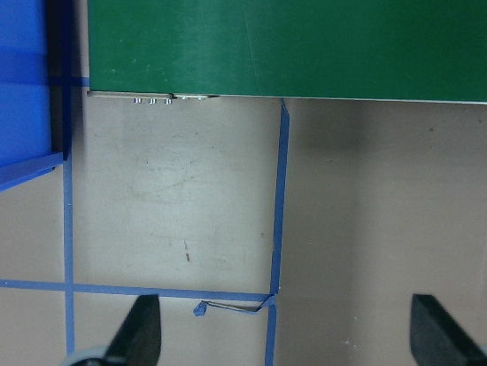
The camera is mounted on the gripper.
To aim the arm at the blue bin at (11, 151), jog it 24.0 centimeters to the left and 3.6 centimeters up.
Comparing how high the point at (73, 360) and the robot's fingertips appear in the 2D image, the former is lower.
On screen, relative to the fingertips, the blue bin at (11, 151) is higher.
